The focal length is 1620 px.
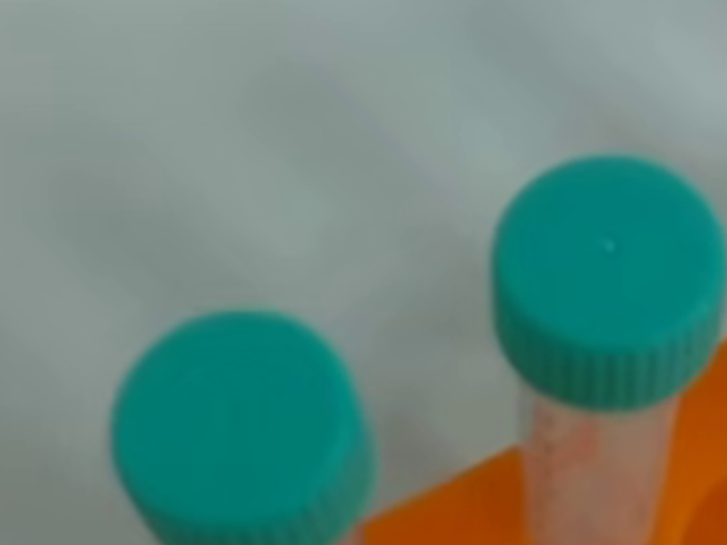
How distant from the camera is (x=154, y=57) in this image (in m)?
0.32

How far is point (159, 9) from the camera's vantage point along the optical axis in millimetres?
327

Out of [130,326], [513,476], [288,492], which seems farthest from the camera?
[130,326]

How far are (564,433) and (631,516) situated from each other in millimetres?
27

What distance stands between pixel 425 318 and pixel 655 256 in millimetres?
147

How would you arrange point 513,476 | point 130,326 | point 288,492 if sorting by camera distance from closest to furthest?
point 288,492
point 513,476
point 130,326

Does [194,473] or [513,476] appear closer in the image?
[194,473]

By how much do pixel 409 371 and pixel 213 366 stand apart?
5.52 inches

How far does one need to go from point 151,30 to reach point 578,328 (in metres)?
0.20

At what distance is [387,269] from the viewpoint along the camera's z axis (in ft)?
0.96

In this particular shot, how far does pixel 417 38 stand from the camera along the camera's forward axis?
31.9 centimetres

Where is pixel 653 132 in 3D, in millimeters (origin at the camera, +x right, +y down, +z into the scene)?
(54, -26, 303)

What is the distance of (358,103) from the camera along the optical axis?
312 millimetres

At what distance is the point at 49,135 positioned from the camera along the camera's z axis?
313mm

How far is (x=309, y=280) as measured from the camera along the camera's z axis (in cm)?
29.2

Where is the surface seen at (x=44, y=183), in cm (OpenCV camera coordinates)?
(-5.9, -1.6, 30.7)

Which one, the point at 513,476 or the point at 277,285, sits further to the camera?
the point at 277,285

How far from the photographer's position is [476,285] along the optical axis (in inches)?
11.38

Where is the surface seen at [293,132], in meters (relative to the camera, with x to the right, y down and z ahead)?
(-0.013, -0.026, 0.309)

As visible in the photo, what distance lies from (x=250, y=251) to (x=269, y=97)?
34 millimetres

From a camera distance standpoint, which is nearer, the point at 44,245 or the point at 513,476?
the point at 513,476

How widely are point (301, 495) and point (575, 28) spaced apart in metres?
0.20

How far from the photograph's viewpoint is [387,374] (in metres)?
0.28
